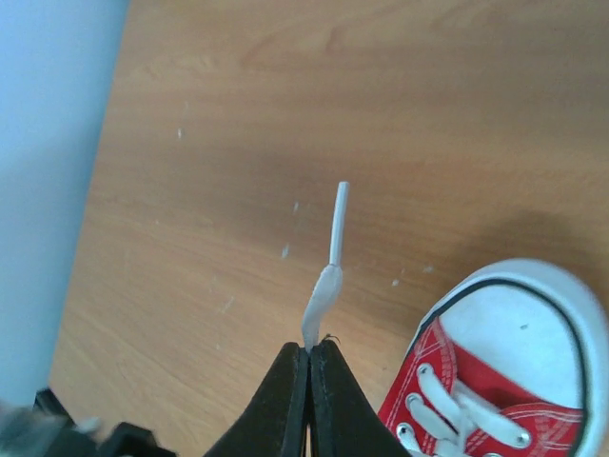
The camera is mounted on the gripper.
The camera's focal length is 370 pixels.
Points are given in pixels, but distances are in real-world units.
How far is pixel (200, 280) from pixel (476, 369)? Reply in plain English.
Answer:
Taking depth into account, pixel (200, 280) and pixel (476, 369) are 11.0 inches apart.
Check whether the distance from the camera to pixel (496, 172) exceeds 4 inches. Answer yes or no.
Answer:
Yes
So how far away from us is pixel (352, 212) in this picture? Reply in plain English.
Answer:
The image puts pixel (352, 212) at a depth of 10.9 inches.
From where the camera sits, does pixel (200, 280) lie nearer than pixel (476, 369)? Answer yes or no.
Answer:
No
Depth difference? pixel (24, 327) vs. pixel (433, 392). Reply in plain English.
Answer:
From the viewpoint, pixel (24, 327) is farther than pixel (433, 392) by approximately 16.2 inches.
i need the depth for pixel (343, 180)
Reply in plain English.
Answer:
Pixel (343, 180) has a depth from the camera of 11.2 inches.
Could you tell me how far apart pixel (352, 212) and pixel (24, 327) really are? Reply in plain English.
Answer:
The Euclidean distance from pixel (352, 212) to pixel (24, 327) measures 23.9 inches.
